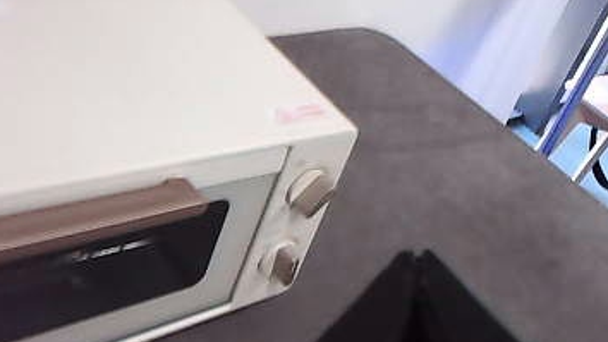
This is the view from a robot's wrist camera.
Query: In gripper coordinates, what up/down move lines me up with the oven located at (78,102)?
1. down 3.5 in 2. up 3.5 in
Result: 1. down 3.5 in
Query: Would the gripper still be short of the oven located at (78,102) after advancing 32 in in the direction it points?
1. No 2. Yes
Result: 1. No
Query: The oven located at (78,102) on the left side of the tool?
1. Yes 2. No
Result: 1. Yes
